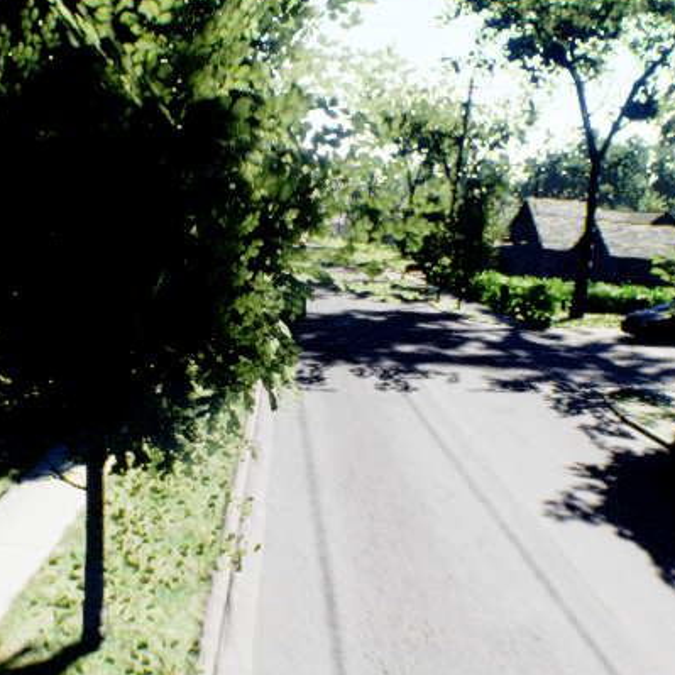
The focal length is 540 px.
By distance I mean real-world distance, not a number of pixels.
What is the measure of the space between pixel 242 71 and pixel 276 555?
5678 millimetres

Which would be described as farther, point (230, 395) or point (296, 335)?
point (296, 335)

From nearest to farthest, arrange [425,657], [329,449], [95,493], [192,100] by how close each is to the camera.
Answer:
[192,100] < [95,493] < [425,657] < [329,449]

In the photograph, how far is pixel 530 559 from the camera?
7.42 meters

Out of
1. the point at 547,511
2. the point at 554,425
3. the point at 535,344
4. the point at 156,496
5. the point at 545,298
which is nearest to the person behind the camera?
the point at 156,496

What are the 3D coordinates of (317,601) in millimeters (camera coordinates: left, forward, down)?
(245, 5940, 2940)

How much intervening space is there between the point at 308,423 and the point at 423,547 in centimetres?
443

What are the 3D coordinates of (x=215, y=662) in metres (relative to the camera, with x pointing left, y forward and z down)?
(1.15, 4.88, 3.06)

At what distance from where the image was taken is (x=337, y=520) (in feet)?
25.2

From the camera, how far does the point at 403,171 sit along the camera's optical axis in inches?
132

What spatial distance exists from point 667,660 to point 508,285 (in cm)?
2575

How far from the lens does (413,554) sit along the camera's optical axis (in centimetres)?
713

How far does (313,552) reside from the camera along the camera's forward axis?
6834mm

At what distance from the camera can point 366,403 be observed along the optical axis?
42.8 ft

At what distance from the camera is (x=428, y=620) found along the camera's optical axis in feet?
19.5

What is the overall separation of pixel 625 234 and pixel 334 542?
39.9 metres

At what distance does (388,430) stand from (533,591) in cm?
499

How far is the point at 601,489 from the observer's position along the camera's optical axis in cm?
990

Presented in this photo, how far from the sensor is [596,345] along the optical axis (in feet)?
77.8

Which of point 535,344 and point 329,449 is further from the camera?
point 535,344

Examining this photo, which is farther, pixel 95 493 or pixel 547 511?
pixel 547 511

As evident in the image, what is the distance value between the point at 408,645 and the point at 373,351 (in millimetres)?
13443

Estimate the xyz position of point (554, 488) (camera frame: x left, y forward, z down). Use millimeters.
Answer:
(-3610, 9708, 2587)
